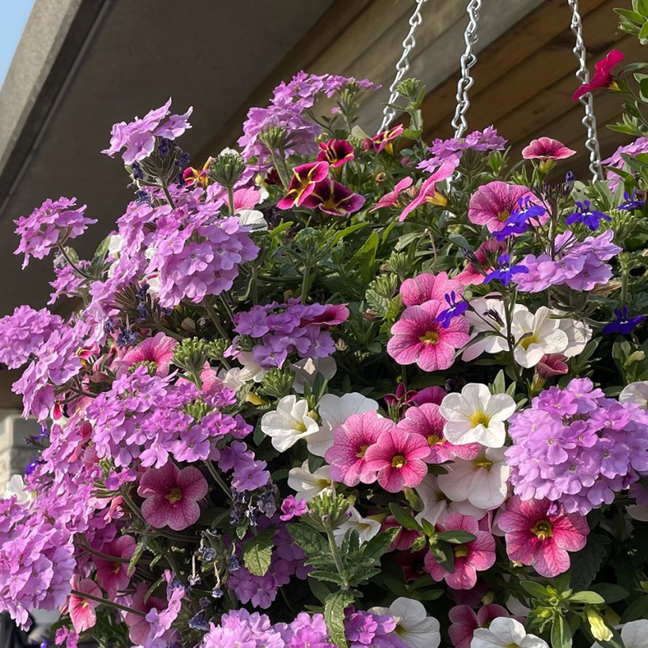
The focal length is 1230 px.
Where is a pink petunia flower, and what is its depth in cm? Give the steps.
Location: (542, 534)
Opposite edges: (498, 516), (582, 548)
Span in pixels = √((582 − 498)² + (548 − 516)²) = 90 px
Real span ≈ 4.2 cm
Distance = focal length × real span ÷ span in pixels = 1230 × 4.2 ÷ 90 = 57.4 cm
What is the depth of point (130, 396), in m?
0.624
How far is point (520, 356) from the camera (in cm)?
59.1
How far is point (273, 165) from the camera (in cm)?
71.5
